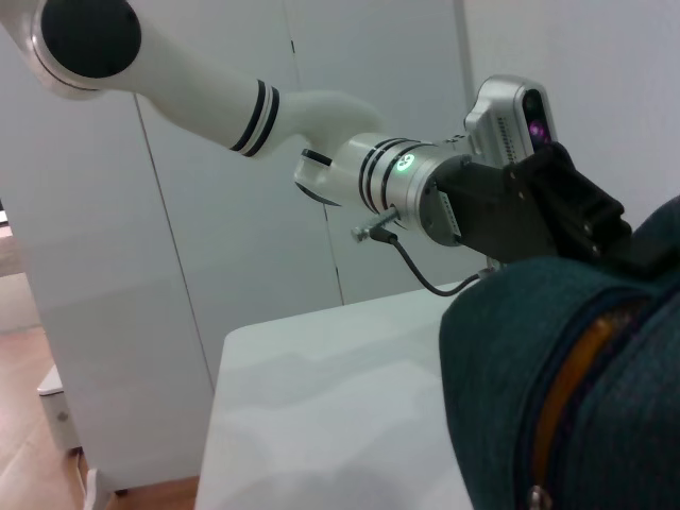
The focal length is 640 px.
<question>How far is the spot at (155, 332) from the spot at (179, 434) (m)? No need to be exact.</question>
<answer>0.3</answer>
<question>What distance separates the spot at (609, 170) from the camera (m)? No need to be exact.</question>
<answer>0.9</answer>
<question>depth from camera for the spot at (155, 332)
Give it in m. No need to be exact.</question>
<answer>1.6</answer>
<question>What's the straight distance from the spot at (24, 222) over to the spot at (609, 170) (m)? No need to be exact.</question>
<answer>1.3</answer>
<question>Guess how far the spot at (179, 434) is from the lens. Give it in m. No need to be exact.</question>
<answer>1.7</answer>
